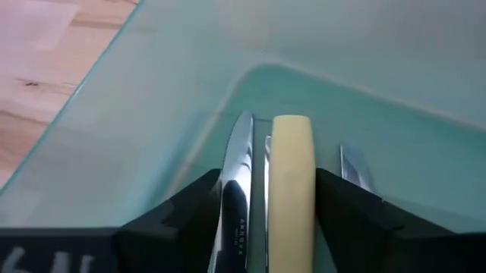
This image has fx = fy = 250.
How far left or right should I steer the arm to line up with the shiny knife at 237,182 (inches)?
0.6 to the left
